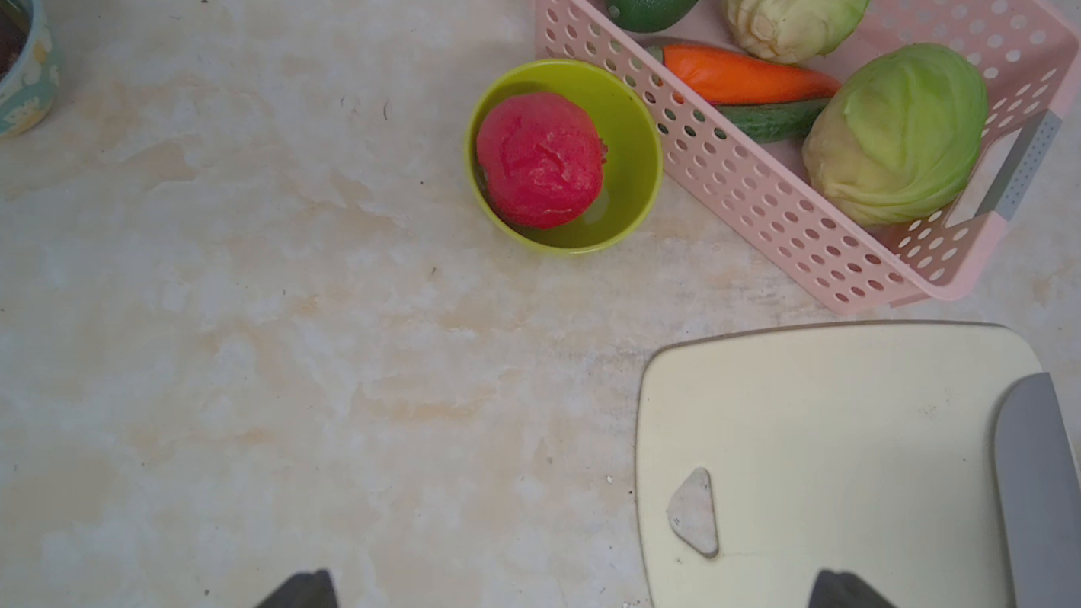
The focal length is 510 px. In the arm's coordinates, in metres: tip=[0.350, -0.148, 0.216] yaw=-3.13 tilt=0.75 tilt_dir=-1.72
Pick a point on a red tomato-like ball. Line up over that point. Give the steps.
Red tomato-like ball: pixel (537, 145)
Spot straight below the gripper: (505, 492)
Offset right in the picture ≈ 0.010 m
Offset up in the picture ≈ 0.162 m
Picture right, in the arm's axes = (cos(yaw), sin(yaw)) = (cos(-3.13), sin(-3.13)) = (-1.000, -0.012)
Picture up, in the arm's axes = (-sin(yaw), cos(yaw)) = (0.012, -1.000)
Move = offset right × picture right + offset up × picture up = 0.010 × (-1.000, -0.012) + 0.162 × (0.012, -1.000) = (-0.008, -0.162) m
Target = tip + move = (0.350, -0.148) + (-0.008, -0.162) = (0.342, -0.310) m
Length of the move = √((-0.008)² + (-0.162)²) = 0.162 m
Lined up to begin with (within 0.02 m)? 0.162 ≥ 0.02, so no
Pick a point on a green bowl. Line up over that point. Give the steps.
Green bowl: pixel (613, 107)
Spot straight below the gripper: (505, 492)
Offset right in the picture ≈ 0.056 m
Offset up in the picture ≈ 0.202 m
Picture right, in the arm's axes = (cos(yaw), sin(yaw)) = (cos(-3.13), sin(-3.13)) = (-1.000, -0.012)
Picture up, in the arm's axes = (-sin(yaw), cos(yaw)) = (0.012, -1.000)
Move = offset right × picture right + offset up × picture up = 0.056 × (-1.000, -0.012) + 0.202 × (0.012, -1.000) = (-0.054, -0.203) m
Target = tip + move = (0.350, -0.148) + (-0.054, -0.203) = (0.296, -0.351) m
Length of the move = √((-0.054)² + (-0.203)²) = 0.210 m
Lined up to begin with (within 0.02 m)? 0.210 ≥ 0.02, so no
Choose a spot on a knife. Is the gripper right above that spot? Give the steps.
Knife: pixel (1040, 494)
Spot straight below the gripper: (505, 492)
Offset right in the picture ≈ 0.336 m
Offset up in the picture ≈ -0.005 m
Picture right, in the arm's axes = (cos(yaw), sin(yaw)) = (cos(-3.13), sin(-3.13)) = (-1.000, -0.012)
Picture up, in the arm's axes = (-sin(yaw), cos(yaw)) = (0.012, -1.000)
Move = offset right × picture right + offset up × picture up = 0.336 × (-1.000, -0.012) + (-0.005) × (0.012, -1.000) = (-0.336, 0.001) m
Target = tip + move = (0.350, -0.148) + (-0.336, 0.001) = (0.014, -0.147) m
Length of the move = √((-0.336)² + 0.001²) = 0.336 m
Lined up (within 0.02 m)? 0.336 ≥ 0.02, so no
